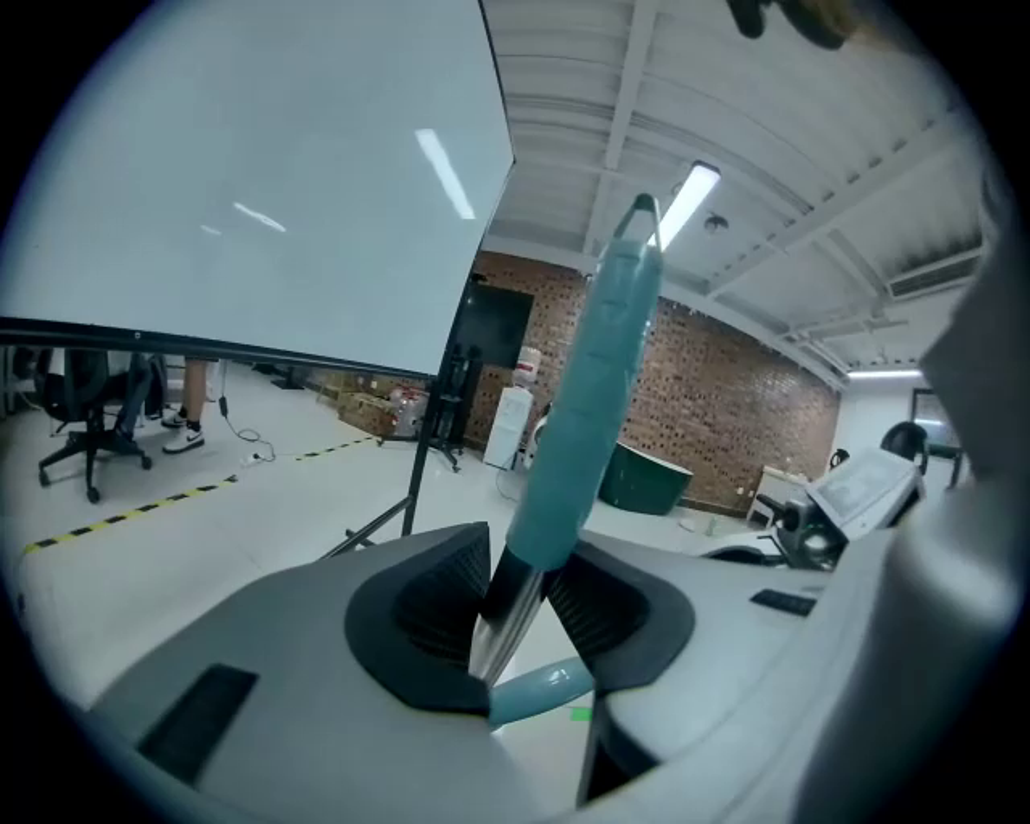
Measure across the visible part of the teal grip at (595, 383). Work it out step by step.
Real size ≈ 2.1 cm
Edges: (565, 373), (630, 395)
Apparent size = √((630 - 565)² + (395 - 373)²) = 69 px
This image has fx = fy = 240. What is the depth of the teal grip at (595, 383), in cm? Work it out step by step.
Distance from the camera = focal length · real size / apparent size = 240 · 2.1 / 69 = 7.3 cm
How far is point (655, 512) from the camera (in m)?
2.290
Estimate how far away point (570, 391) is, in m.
0.072
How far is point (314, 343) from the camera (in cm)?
29.3
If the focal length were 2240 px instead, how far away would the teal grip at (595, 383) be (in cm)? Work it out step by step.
Distance from the camera = focal length · real size / apparent size = 2240 · 2.1 / 69 = 68.2 cm
